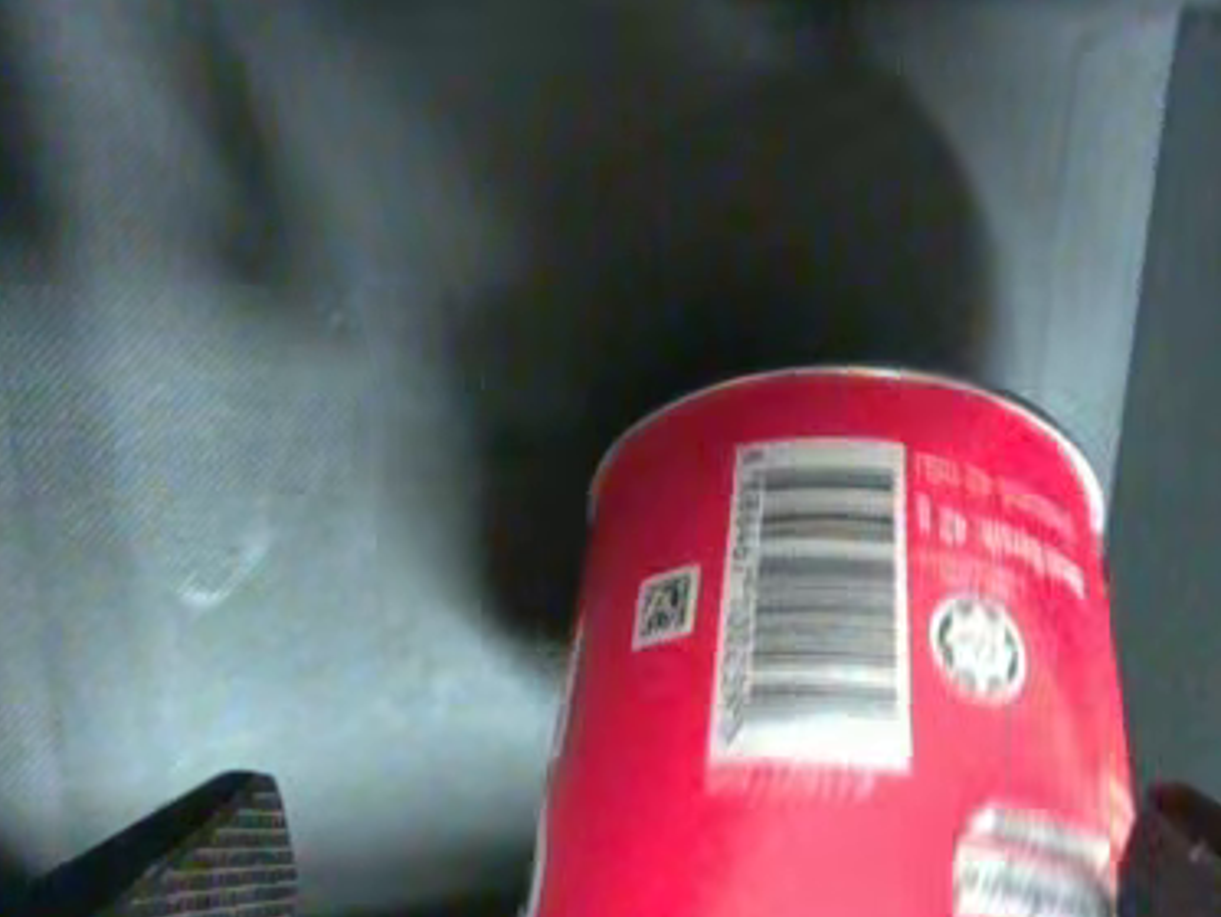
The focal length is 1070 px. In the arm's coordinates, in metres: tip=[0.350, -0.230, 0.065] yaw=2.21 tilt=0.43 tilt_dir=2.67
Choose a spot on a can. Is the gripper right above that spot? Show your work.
Can: at (839, 813)
Going straight down, the gripper lands at: (689, 832)
Error right in the image ≈ 0.012 m
Error up in the image ≈ 0.004 m
Image right, in the arm's axes = (cos(yaw), sin(yaw)) = (cos(2.21), sin(2.21)) = (-0.597, 0.803)
Image up, in the arm's axes = (-sin(yaw), cos(yaw)) = (-0.803, -0.597)
Move = error right × image right + error up × image up = 0.012 × (-0.597, 0.803) + 0.004 × (-0.803, -0.597) = (-0.010, 0.007) m
Target = tip + move = (0.350, -0.230) + (-0.010, 0.007) = (0.340, -0.223) m
Length of the move = √((-0.010)² + 0.007²) = 0.012 m
Lined up (within 0.02 m)? 0.012 < 0.02, so yes
